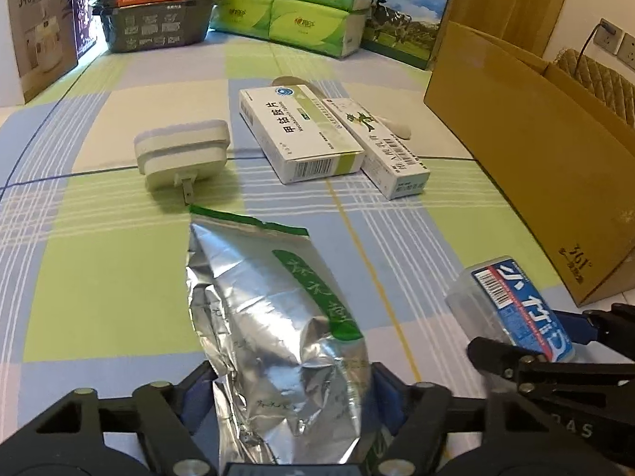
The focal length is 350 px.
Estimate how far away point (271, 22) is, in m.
0.451
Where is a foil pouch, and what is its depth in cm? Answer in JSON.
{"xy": [281, 342], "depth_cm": 12.8}
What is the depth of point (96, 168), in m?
0.249
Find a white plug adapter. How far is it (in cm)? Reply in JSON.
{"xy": [177, 155], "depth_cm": 20.1}
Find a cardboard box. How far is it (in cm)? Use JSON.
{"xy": [39, 58], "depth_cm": 29.2}
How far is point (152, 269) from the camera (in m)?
0.199
